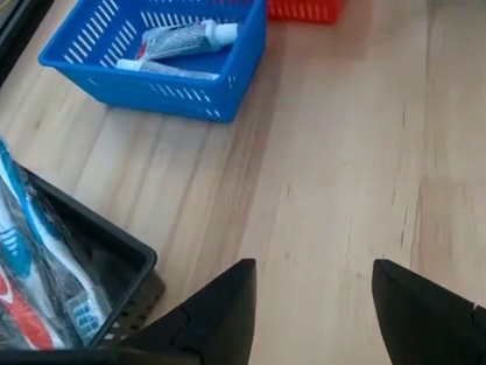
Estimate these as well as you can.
(1) If the white cap at <226, 30> gets picked up only if it is not closer to the camera than the toothbrush at <40, 334>, does the white cap at <226, 30> get picked up?
Solution: yes
(2) From the camera's view, which side of the white cap at <226, 30> faces away from the toothbrush at <40, 334>, right or left, so a sideways reach there won't hit the toothbrush at <40, 334>?
Solution: right
(3) Sliding the toothbrush at <40, 334> straight sideways out of the frame, which way is the shorter trip, left or right?
Solution: left
